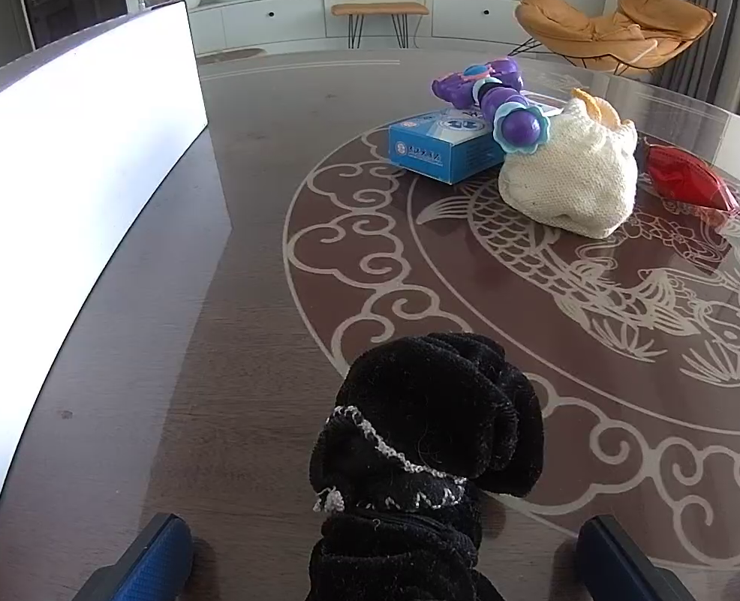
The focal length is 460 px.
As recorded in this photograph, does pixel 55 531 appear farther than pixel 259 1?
No

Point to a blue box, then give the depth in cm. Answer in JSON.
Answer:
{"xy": [444, 144], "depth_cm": 21.2}

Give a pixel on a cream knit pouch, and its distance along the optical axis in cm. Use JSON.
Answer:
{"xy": [572, 178], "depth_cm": 18.5}

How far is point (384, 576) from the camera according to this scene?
0.071 meters

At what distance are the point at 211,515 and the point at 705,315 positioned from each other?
0.209 meters

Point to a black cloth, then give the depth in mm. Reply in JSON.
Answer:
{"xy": [422, 528], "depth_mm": 79}

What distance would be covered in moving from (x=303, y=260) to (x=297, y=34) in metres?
2.770

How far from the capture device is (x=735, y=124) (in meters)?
0.415

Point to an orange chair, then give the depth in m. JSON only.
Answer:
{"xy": [613, 26], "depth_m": 1.434}

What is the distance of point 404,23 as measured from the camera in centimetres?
231.7

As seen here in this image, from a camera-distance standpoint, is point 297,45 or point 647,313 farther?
point 297,45

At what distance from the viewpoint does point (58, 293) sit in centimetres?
16.0

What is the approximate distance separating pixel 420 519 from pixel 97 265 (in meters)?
0.185

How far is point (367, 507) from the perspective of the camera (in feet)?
0.276

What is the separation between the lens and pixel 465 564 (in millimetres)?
78

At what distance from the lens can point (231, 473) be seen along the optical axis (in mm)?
122

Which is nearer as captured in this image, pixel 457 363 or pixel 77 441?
pixel 457 363

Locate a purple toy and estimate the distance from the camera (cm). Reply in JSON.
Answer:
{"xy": [501, 103], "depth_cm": 19.9}

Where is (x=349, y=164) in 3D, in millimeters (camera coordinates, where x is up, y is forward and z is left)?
(77, 253, 12)

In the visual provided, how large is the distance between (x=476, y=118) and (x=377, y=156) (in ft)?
0.197

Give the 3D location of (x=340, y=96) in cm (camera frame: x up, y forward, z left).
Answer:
(16.4, 34.4, 2.4)

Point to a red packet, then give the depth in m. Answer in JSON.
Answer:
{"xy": [688, 178], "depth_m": 0.215}

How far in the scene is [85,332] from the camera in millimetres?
167
